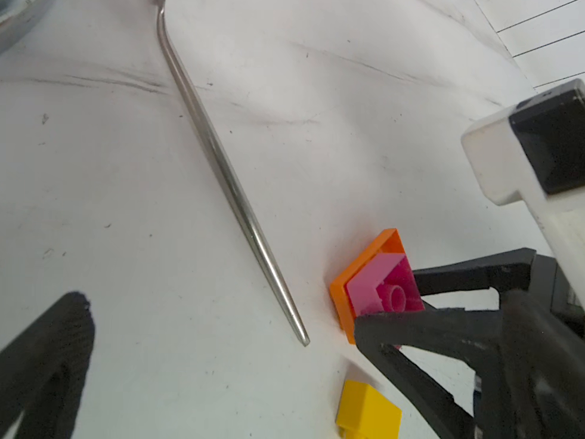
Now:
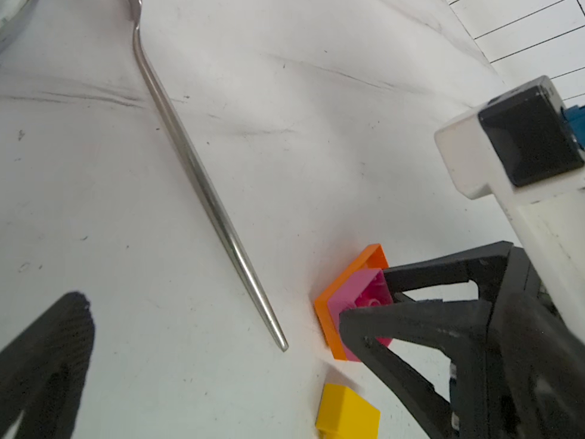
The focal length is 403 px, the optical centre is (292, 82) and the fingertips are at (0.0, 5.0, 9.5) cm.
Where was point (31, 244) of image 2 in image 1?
[54, 231]
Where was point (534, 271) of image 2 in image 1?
[565, 282]
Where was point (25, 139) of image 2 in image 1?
[49, 123]
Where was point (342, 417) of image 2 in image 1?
[364, 415]
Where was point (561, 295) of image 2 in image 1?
out of view
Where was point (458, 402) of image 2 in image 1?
[481, 416]
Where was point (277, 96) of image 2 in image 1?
[300, 85]
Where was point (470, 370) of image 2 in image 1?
[496, 383]
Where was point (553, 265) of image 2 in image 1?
out of view
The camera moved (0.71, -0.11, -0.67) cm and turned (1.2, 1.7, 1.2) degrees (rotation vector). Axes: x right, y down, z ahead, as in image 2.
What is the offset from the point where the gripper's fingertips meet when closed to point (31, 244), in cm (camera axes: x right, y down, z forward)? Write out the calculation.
Match in image 1: (54, 231)
Lens distortion: small
Without the rotation = (54, 231) rotated by (-1.2, -1.7, -1.2) degrees = (39, 249)
Disparity in x = 39 - 31 = 8 px, too small to triangulate
Depth ≈ 14.2 cm
Right of the camera ≈ -9.3 cm
Down from the camera ≈ 5.4 cm
Offset = (right, down, depth) - fingertips = (-9.3, 5.4, 14.2) - (0.0, 5.0, 9.5) = (-9.3, 0.4, 4.7) cm
Between the fingers? no
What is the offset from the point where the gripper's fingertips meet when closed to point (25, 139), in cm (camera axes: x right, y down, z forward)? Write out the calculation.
Match in image 1: (49, 123)
Lens distortion: small
Without the rotation = (49, 123) rotated by (-1.2, -1.7, -1.2) degrees = (33, 138)
Disparity in x = 33 - 25 = 8 px, too small to triangulate
Depth ≈ 15.0 cm
Right of the camera = (x - centre x) × depth / focal length = (25 - 292) × 15.0 / 403 = -9.9 cm
Down from the camera = (y - centre y) × depth / focal length = (139 - 82) × 15.0 / 403 = 2.1 cm
Offset = (right, down, depth) - fingertips = (-9.9, 2.1, 15.0) - (0.0, 5.0, 9.5) = (-9.9, -2.9, 5.5) cm
Between the fingers? no
